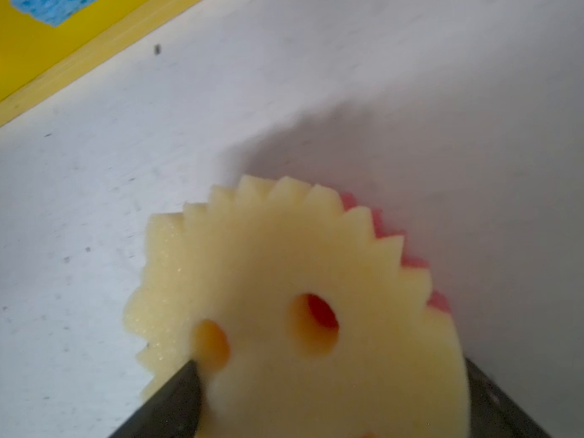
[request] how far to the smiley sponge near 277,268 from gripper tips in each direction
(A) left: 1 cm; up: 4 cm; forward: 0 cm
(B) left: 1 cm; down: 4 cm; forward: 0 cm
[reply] A
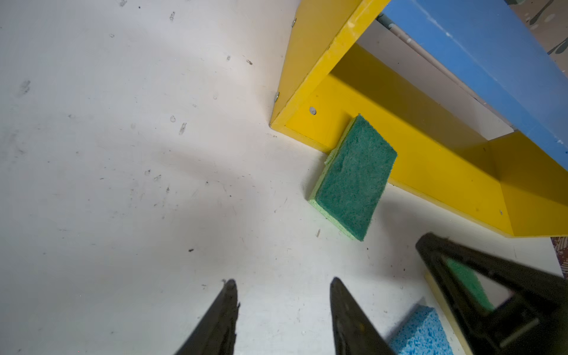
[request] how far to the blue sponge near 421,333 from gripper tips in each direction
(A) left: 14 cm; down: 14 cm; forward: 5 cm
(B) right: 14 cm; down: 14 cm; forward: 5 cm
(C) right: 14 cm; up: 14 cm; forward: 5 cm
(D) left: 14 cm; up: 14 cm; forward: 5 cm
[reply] B
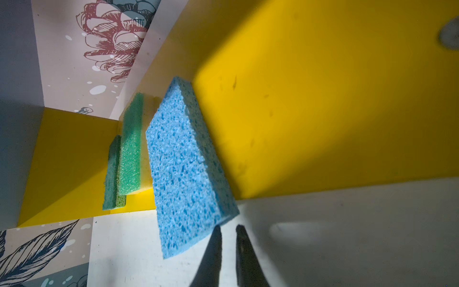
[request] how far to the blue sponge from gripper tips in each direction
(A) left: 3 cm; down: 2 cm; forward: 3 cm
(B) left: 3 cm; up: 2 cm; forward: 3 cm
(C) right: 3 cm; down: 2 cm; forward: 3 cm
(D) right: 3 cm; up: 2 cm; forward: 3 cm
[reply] B
